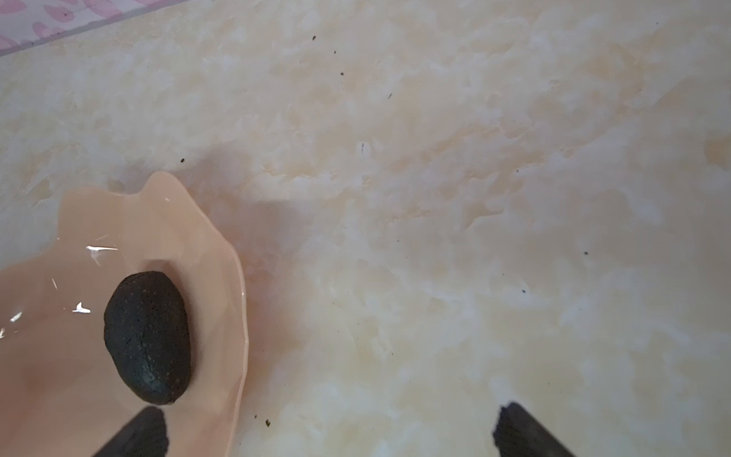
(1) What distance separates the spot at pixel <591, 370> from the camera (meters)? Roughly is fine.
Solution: Approx. 0.23 m
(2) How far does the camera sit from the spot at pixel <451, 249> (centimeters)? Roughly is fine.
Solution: Approx. 27 cm
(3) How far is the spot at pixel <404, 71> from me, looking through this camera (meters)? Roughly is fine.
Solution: Approx. 0.32 m
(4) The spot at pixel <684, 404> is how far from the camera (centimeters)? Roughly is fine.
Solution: Approx. 22 cm
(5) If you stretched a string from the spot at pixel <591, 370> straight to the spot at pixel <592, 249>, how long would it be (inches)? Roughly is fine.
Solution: Approx. 3 in
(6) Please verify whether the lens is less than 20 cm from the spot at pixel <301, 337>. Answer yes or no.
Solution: No
